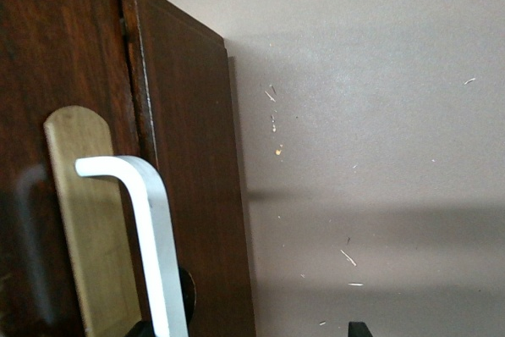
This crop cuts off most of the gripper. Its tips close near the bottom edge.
Prompt: Tell me the sideways distance I'd have to cover to line up with the white handle at 161,279.
Response: From here, 0.034 metres to the left.

Prompt: What is the distance between the camera and the white handle at 161,279?
Response: Approximately 0.132 metres.

Prompt: Quick one: in the hand's frame, is the white handle at 161,279 up or down from the tool line, and how far?
Response: About 0.035 metres up.

